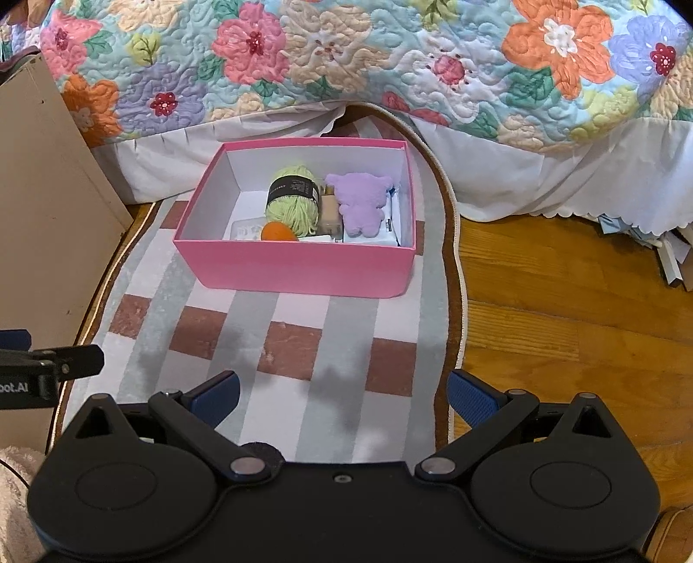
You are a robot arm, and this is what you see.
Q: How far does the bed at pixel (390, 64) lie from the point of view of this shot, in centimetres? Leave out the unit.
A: 32.3
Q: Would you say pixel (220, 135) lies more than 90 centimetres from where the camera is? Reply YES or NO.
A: NO.
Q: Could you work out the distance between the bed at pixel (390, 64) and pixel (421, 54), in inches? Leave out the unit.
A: 1.7
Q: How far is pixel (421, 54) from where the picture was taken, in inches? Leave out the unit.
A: 11.8
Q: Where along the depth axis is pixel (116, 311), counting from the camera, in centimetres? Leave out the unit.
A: 41.9
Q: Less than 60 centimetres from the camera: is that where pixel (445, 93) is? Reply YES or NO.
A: YES.
